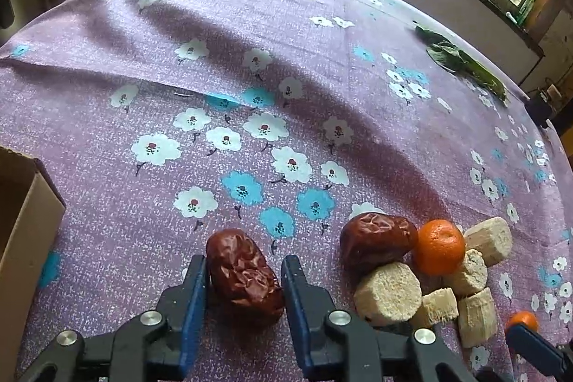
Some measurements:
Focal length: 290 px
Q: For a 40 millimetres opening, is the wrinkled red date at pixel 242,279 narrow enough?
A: yes
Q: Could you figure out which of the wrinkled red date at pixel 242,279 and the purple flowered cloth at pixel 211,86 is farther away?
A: purple flowered cloth
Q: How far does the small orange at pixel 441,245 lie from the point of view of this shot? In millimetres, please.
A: 130
